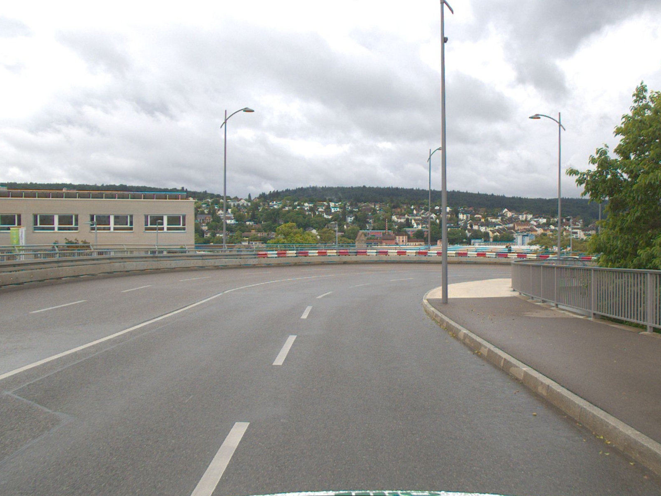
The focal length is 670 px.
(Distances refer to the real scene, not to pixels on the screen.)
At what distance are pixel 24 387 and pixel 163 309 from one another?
9.32 m

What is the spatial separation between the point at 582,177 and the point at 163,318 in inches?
365

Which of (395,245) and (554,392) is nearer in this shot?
(554,392)

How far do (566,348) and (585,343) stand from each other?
57 centimetres

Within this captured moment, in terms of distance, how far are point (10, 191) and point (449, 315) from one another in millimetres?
59769

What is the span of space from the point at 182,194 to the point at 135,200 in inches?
185

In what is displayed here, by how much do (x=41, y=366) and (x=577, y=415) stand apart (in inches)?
250

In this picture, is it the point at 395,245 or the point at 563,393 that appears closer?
the point at 563,393

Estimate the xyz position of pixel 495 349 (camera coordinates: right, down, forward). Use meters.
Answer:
(2.39, 1.40, 9.57)

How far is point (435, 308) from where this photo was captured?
55.3 ft

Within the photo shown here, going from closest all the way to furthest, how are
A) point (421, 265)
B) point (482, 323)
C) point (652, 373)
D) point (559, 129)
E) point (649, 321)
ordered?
point (652, 373) → point (649, 321) → point (482, 323) → point (559, 129) → point (421, 265)

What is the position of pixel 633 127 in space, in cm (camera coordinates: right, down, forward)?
(612, -232, 1327)

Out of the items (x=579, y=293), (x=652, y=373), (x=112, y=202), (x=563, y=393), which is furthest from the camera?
(x=112, y=202)

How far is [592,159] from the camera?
533 inches

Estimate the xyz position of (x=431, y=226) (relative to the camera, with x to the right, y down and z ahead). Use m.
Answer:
(7.99, -1.65, 52.79)

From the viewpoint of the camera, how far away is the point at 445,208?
59.8 ft

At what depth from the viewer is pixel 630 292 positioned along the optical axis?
39.2 feet

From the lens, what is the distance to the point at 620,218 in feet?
46.1

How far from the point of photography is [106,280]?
85.3 ft

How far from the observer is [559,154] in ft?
117

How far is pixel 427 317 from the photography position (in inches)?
619

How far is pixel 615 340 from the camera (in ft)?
33.3

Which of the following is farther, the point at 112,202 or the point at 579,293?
the point at 112,202
